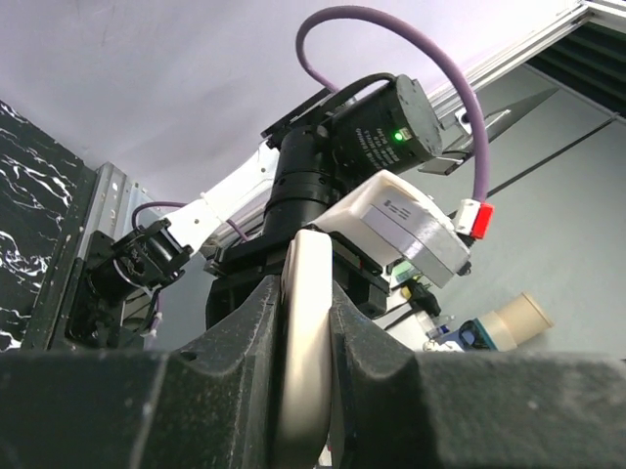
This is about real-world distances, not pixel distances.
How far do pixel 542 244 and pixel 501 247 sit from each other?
24.4cm

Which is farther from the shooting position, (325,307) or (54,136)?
(54,136)

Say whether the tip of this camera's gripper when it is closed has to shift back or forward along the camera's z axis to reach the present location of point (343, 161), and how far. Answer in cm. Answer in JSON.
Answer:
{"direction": "forward", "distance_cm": 10.7}

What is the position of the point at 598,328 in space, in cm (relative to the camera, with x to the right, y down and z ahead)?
(161.6, 50.4, 209.1)

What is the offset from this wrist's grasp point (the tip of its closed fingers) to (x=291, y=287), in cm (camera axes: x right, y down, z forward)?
(-0.2, -0.3, -3.5)

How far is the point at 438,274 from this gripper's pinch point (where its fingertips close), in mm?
71

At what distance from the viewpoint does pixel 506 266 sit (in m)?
2.520

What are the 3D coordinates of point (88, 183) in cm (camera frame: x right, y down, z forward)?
(-38.0, -9.5, 66.5)

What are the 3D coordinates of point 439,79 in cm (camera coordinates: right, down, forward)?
(27.0, -31.9, 76.8)

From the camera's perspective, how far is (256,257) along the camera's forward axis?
9.18 inches

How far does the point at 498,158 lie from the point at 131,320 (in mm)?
3082

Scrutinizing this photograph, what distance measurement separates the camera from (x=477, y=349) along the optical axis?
6.569ft

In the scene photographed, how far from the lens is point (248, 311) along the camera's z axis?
0.104m

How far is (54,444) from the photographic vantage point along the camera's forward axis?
2.9 centimetres

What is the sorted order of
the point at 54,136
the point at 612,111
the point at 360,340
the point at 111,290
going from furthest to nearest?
the point at 612,111, the point at 54,136, the point at 111,290, the point at 360,340

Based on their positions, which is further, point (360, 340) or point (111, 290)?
point (111, 290)

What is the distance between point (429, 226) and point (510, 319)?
7.269ft

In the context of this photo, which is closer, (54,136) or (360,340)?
(360,340)

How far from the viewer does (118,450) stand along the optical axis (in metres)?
0.029

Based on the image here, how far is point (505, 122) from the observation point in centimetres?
70.3

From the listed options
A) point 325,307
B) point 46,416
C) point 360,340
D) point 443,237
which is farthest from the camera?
point 443,237

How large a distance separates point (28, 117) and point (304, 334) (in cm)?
71.8

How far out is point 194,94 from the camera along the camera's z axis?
67.4 cm

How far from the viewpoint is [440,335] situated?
2.228 meters

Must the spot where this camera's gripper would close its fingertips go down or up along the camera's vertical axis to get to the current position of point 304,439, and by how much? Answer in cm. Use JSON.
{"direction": "down", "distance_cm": 2.8}

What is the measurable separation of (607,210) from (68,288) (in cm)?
293.9

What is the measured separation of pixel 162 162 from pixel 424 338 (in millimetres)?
1932
